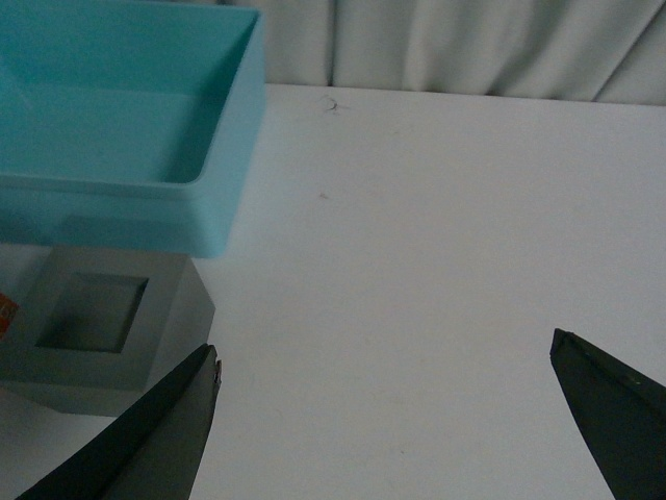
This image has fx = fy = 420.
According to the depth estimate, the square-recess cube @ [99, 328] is 0.244 m from the camera.
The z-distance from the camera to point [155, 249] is 0.352 m.
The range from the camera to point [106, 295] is 0.258 m.
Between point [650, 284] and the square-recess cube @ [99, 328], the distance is 0.445 m.
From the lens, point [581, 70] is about 0.478 m away.
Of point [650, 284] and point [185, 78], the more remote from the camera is point [185, 78].
